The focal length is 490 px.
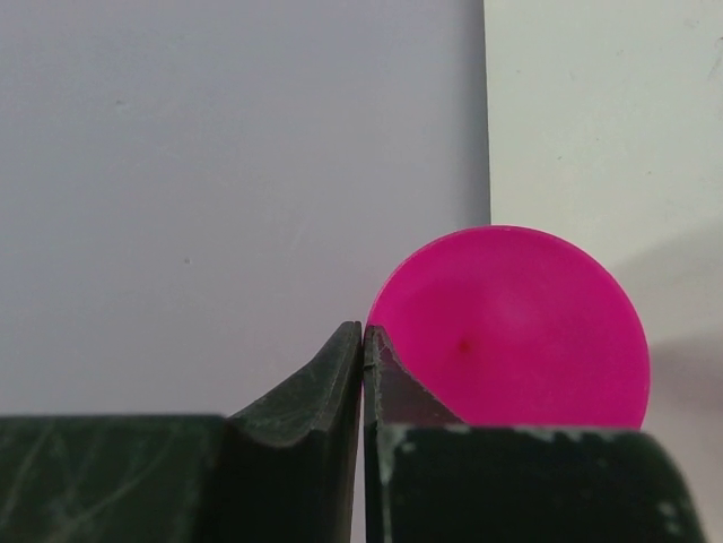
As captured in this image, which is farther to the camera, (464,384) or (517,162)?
(517,162)

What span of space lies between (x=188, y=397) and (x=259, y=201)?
0.450 ft

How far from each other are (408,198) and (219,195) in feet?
0.488

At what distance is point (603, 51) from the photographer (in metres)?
0.329

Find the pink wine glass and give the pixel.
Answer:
(510, 328)

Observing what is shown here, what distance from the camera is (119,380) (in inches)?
10.55

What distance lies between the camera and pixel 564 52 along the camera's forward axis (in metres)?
0.370

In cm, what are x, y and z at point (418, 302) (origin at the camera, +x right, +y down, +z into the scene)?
(1.9, 1.0, 16.2)

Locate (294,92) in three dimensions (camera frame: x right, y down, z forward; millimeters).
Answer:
(-52, -140, 387)

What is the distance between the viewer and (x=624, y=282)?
0.869 ft

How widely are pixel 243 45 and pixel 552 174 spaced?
0.837 feet

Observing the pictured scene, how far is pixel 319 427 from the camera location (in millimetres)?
71

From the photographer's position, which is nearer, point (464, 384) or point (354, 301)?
point (464, 384)

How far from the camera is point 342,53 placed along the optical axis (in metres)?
0.425

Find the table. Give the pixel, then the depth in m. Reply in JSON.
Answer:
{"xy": [696, 170], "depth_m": 0.241}

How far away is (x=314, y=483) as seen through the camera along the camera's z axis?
0.051 m

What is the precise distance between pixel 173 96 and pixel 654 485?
37.1 centimetres

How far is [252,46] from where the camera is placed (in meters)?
0.387

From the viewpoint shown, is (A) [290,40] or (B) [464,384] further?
(A) [290,40]
